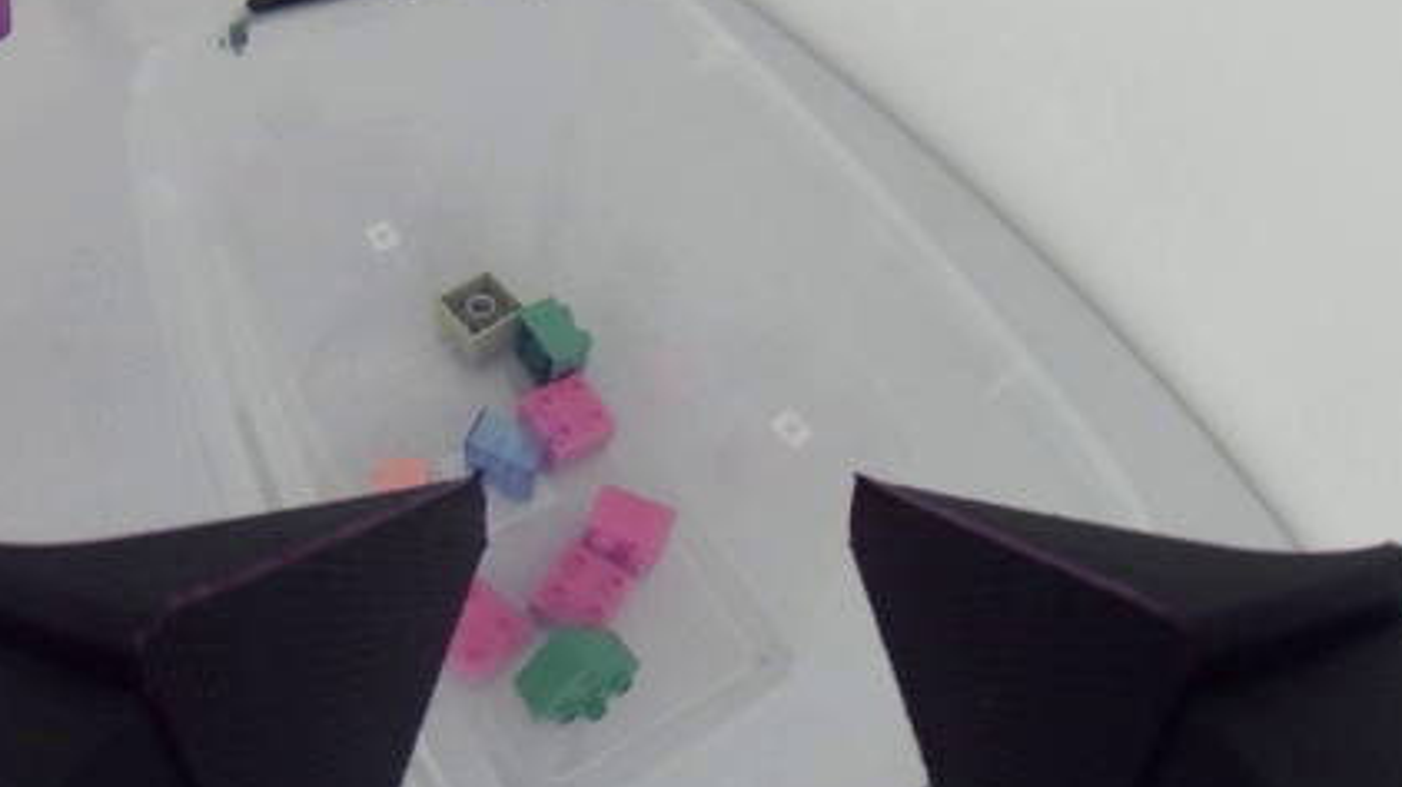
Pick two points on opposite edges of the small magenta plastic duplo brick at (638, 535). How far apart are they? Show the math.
Actual span ≈ 3.2 cm
Edges: (589, 516), (666, 546)
Span in pixels = √((666 − 589)² + (546 − 516)²) = 83 px
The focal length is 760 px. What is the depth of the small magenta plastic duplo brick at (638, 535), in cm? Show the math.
Depth = focal length × actual span / span in pixels = 760 × 3.2 / 83 = 29.3 cm
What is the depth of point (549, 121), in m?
0.31
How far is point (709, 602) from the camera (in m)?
0.30
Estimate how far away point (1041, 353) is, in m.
0.45
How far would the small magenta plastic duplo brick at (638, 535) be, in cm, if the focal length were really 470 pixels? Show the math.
Depth = focal length × actual span / span in pixels = 470 × 3.2 / 83 = 18.1 cm
